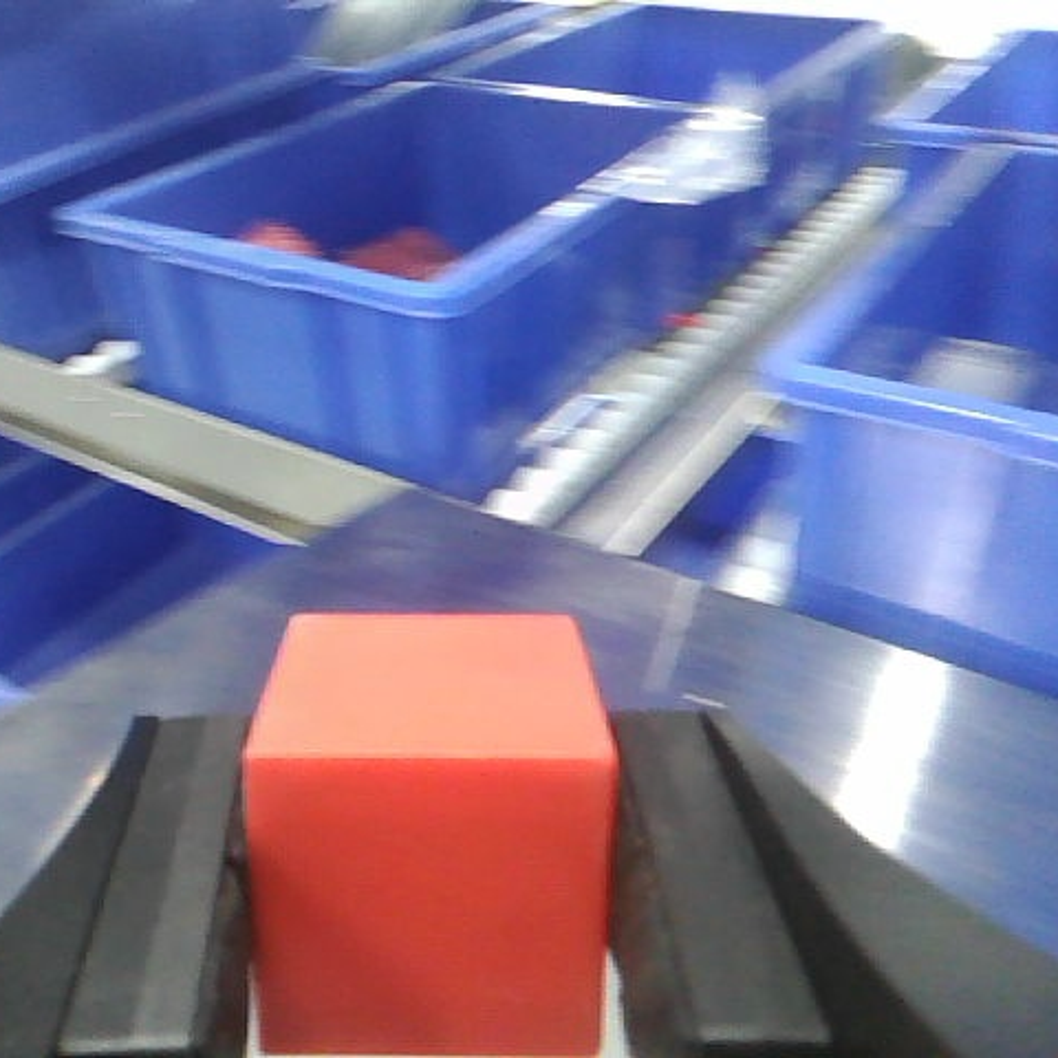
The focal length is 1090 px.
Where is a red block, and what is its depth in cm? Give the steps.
Position in the image: (435, 765)
Endpoints: (247, 835), (611, 835)
Size in the image = 611 - 247 = 364 px
Actual size ~ 3.4 cm
Depth = focal length * actual size / size in the image = 1090 * 3.4 / 364 = 10.2 cm
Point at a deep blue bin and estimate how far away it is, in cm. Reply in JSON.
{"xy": [111, 556], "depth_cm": 149.1}
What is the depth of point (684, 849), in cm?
9.3
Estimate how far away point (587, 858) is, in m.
0.10
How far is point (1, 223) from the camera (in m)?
0.90
